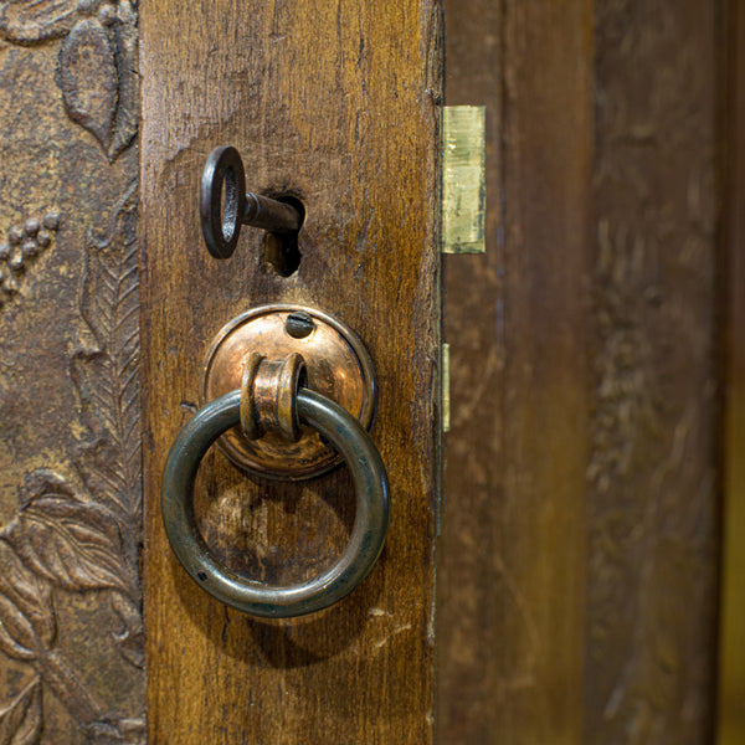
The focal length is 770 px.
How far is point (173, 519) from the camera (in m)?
0.17
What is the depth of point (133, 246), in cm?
18.5
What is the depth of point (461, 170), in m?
0.18
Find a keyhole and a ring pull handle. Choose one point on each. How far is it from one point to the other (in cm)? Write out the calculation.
Keyhole: pixel (284, 243), depth ≈ 18.1 cm
Ring pull handle: pixel (258, 417), depth ≈ 15.9 cm
Difference in the image plane ≈ 3.9 cm
Depth difference = 18.1 − 15.9 = 2.2 cm
Distance = √(difference in the image plane² + depth difference²) = √(3.9² + 2.2²) = 4.5 cm
